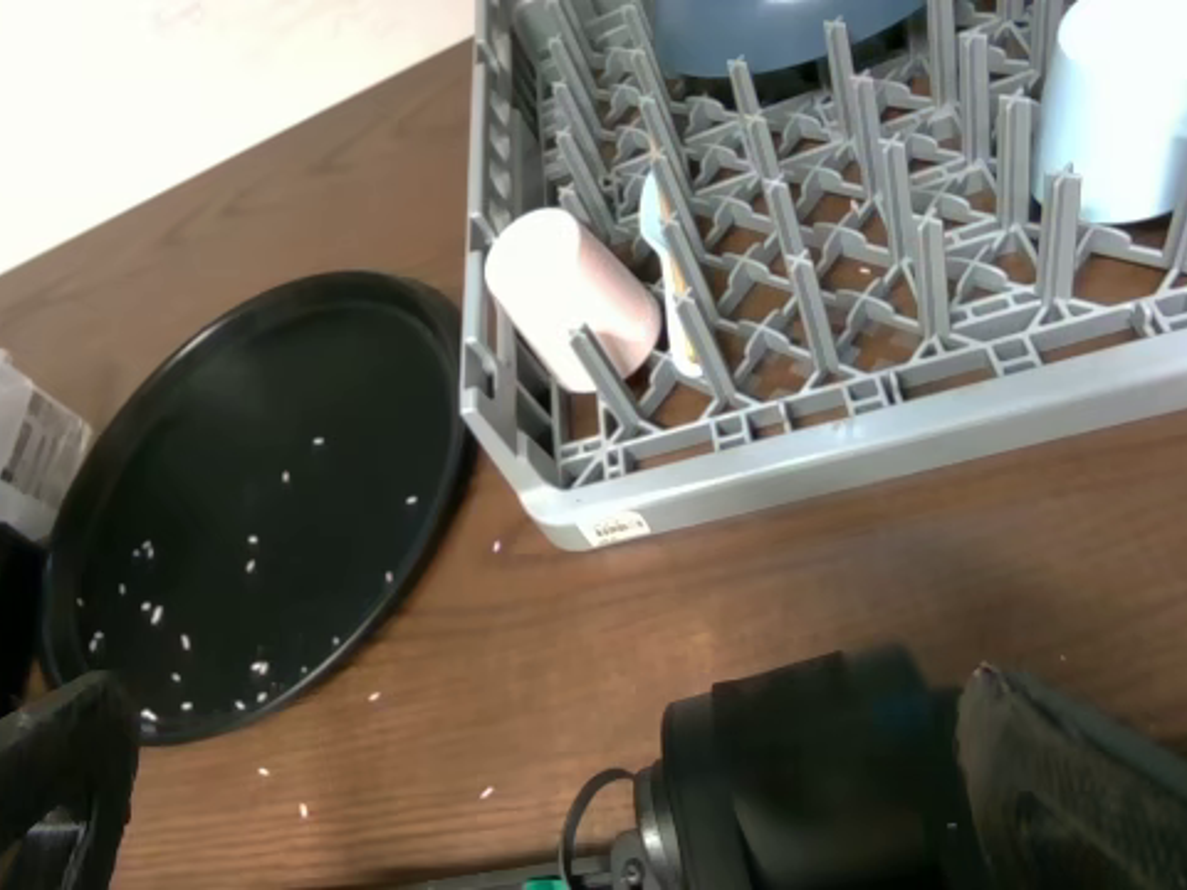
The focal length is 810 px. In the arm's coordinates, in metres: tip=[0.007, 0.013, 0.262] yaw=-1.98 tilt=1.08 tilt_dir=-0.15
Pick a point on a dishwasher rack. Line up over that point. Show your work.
Dishwasher rack: pixel (879, 441)
Going straight down, the gripper lands: below the image
Gap right in the image ≈ 0.046 m
Gap up in the image ≈ 0.178 m
Image right, in the arm's axes = (cos(yaw), sin(yaw)) = (cos(-1.98), sin(-1.98)) = (-0.398, -0.917)
Image up, in the arm's axes = (-sin(yaw), cos(yaw)) = (0.917, -0.398)
Move = gap right * image right + gap up * image up = 0.046 * (-0.398, -0.917) + 0.178 * (0.917, -0.398) = (0.145, -0.113) m
Target = tip + move = (0.007, 0.013) + (0.145, -0.113) = (0.152, -0.100) m
Length of the move = sqrt(0.145^2 + (-0.113)^2) = 0.184 m
Lined up before the move (within 0.02 m)? 0.184 >= 0.02, so no
